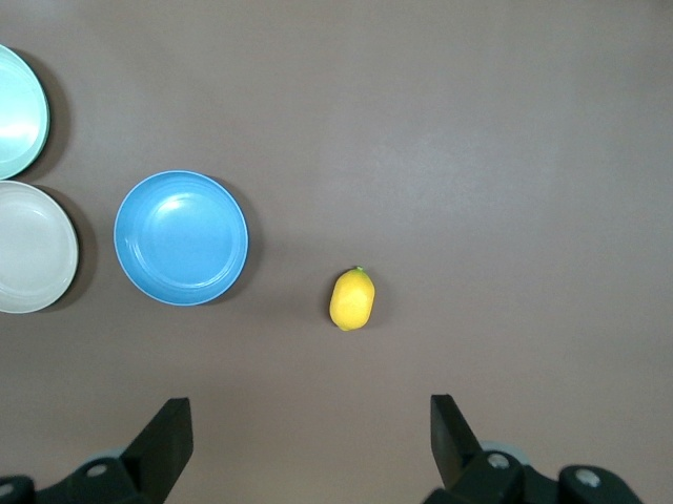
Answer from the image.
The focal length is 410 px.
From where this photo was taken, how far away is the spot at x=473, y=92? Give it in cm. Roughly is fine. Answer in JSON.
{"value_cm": 57}
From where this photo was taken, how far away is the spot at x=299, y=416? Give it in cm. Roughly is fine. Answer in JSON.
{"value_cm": 65}
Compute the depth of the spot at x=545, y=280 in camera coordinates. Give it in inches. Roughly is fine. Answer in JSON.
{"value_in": 24}
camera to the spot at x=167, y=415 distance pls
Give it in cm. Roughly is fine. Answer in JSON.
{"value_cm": 13}
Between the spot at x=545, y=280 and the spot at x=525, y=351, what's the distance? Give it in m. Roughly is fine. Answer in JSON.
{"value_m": 0.11}
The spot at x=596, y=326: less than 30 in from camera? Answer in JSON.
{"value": true}
